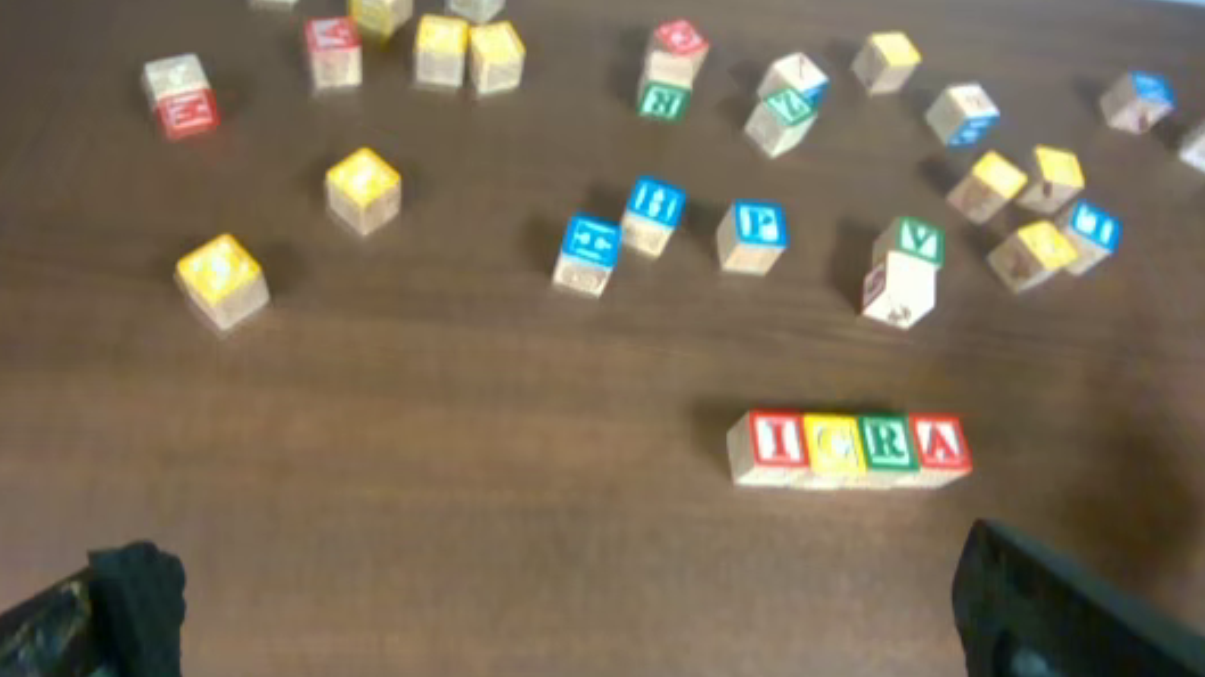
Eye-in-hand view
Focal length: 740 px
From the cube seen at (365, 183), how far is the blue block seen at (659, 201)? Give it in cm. 17.0 cm
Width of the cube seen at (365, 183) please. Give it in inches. 1.6 in
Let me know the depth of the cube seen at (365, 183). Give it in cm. 41.2 cm
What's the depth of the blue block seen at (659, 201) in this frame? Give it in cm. 43.9 cm
